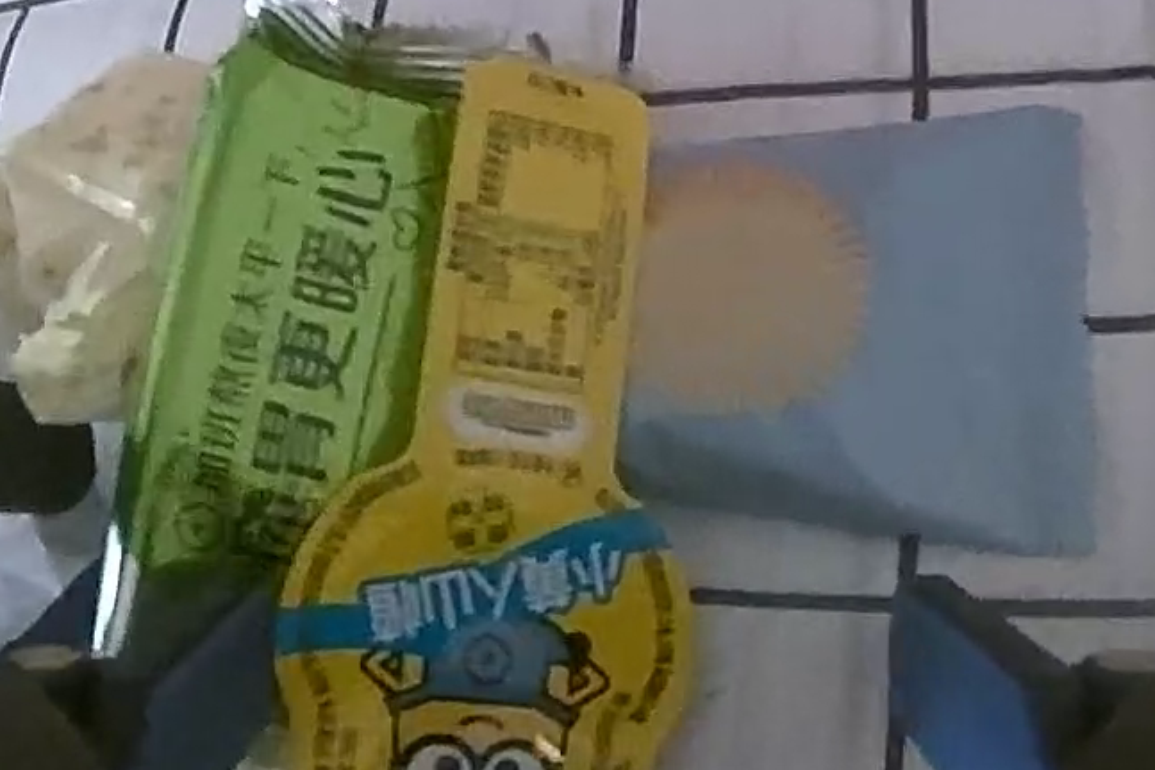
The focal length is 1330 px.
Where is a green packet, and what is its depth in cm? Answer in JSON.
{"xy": [295, 302], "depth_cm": 16.2}
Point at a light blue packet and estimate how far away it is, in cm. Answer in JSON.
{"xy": [950, 415], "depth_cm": 16.8}
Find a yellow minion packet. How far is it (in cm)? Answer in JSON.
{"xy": [484, 608], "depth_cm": 15.6}
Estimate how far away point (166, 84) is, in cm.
19.7
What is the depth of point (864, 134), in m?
0.183
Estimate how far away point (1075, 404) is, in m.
0.165
